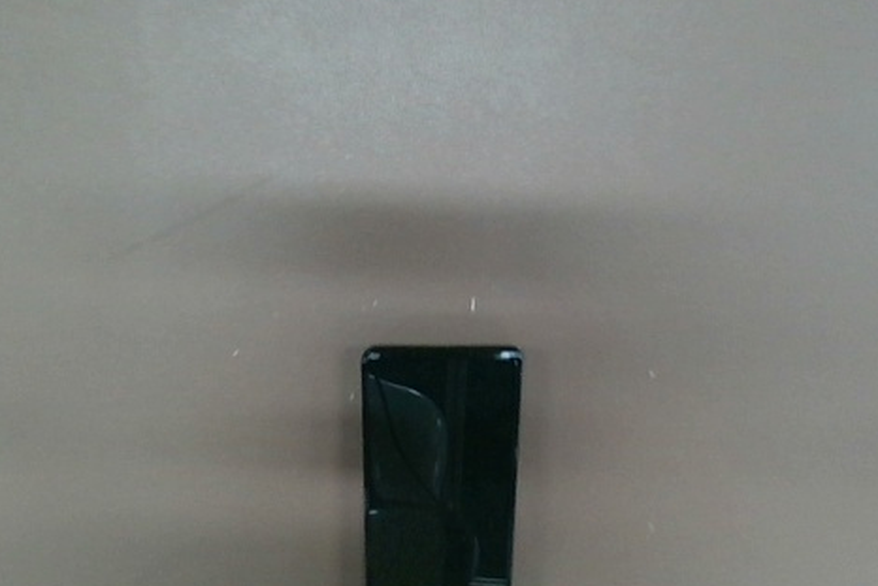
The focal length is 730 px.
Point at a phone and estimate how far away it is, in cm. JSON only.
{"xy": [441, 404], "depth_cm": 33.0}
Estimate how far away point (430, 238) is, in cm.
31.8
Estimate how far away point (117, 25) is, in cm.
28.6
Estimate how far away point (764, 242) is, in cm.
32.4
